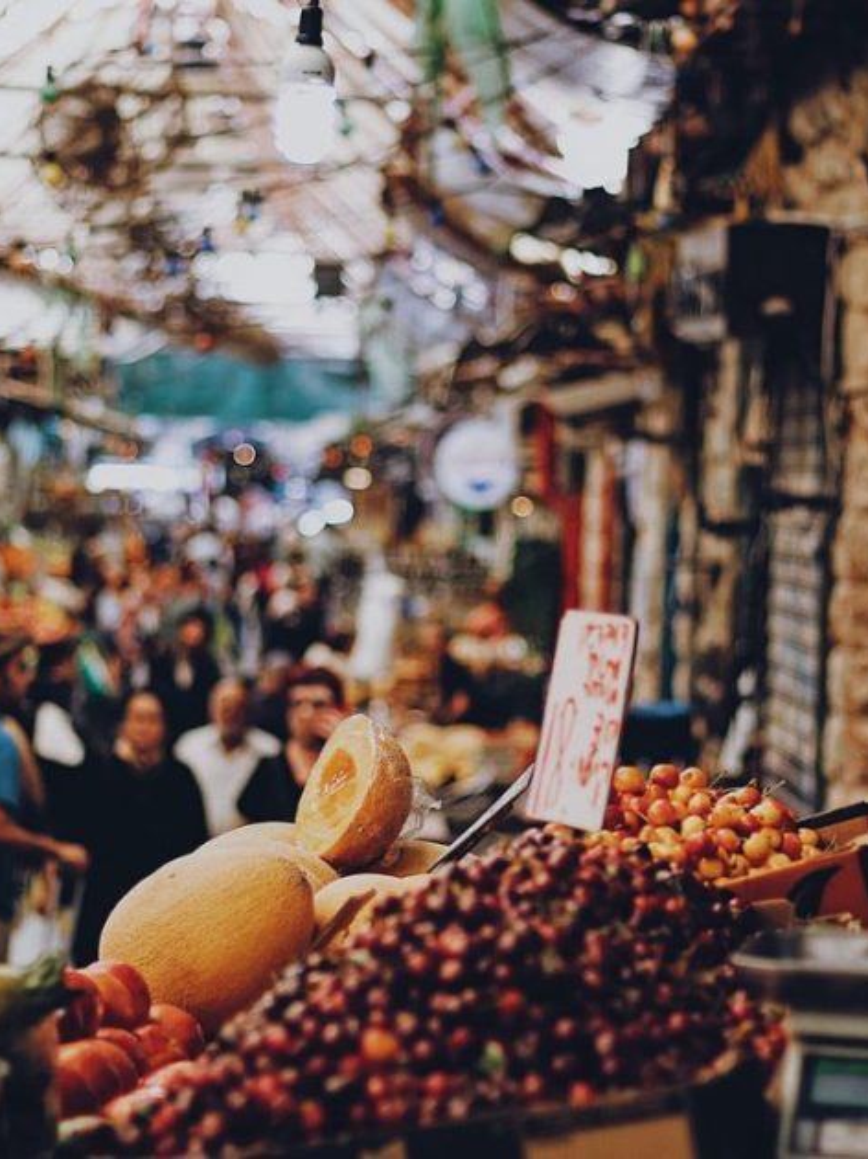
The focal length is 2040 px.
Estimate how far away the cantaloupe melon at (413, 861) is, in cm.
459.8
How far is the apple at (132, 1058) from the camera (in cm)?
346.9
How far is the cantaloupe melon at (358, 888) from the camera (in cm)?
401.2
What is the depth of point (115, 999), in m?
3.62
